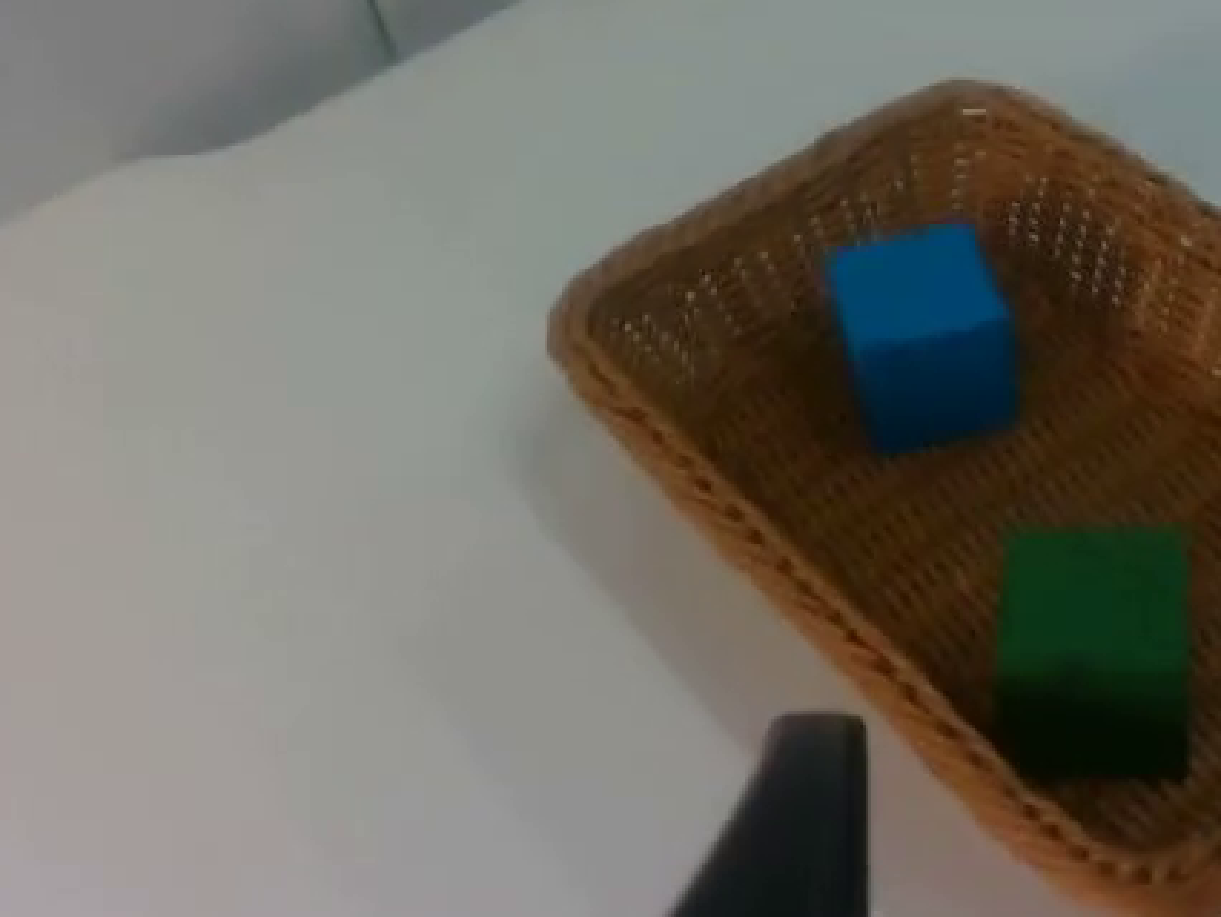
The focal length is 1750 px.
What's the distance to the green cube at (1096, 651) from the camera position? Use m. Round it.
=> 0.45 meters.
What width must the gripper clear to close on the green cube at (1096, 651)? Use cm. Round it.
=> 5 centimeters.
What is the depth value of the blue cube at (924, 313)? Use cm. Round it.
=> 55 centimeters.
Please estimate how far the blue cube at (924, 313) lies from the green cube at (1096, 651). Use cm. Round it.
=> 14 centimeters.
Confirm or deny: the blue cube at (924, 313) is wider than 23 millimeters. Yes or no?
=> Yes.
